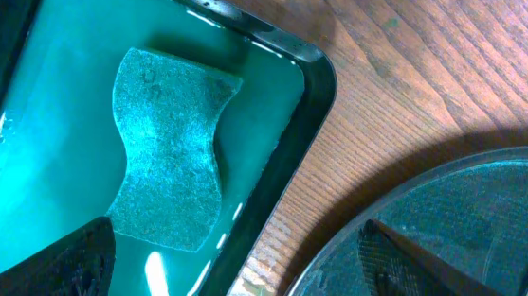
the green sponge approach depth from fingertips: 8.5cm
fingertip-to-green sponge lateral offset: Left by 3.9cm
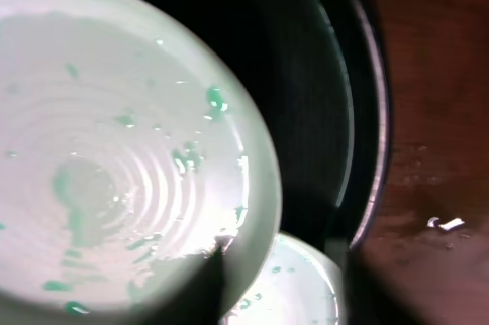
the held plate at <295, 287> approach depth from fingertips: 8.6cm
fingertip-to-held plate at <295, 287> lateral offset: Right by 1.2cm
